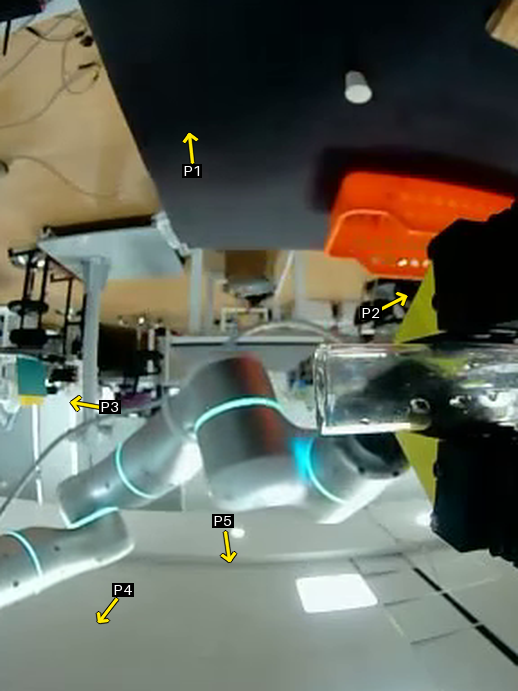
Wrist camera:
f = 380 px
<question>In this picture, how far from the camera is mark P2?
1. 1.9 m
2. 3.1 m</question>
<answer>1</answer>
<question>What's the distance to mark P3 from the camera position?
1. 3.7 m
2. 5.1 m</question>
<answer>2</answer>
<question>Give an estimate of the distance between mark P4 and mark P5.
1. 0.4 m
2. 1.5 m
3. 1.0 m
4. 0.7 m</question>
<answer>2</answer>
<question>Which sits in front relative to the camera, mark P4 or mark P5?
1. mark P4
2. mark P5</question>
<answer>1</answer>
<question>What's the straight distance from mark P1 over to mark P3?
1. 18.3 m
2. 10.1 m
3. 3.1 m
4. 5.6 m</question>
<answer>4</answer>
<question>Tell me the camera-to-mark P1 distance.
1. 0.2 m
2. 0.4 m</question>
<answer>2</answer>
